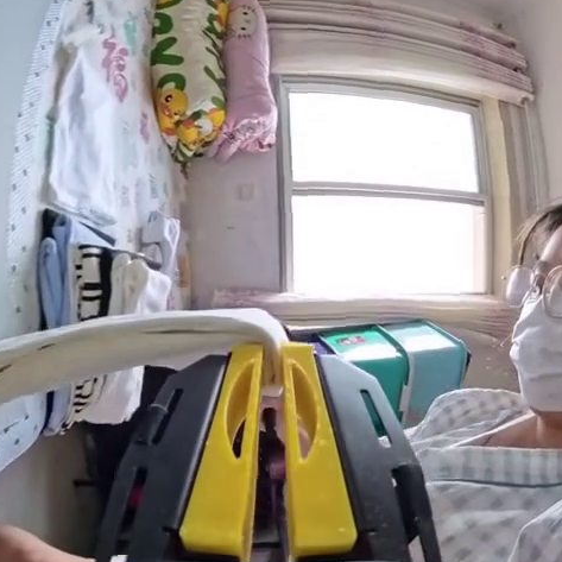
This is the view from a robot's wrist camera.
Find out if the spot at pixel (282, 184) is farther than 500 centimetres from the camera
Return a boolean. false
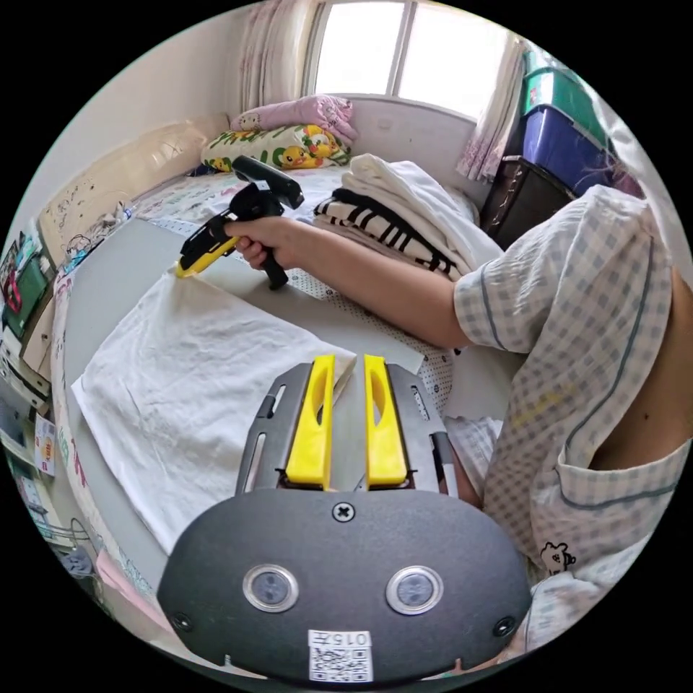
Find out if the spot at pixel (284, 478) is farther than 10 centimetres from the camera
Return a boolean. false
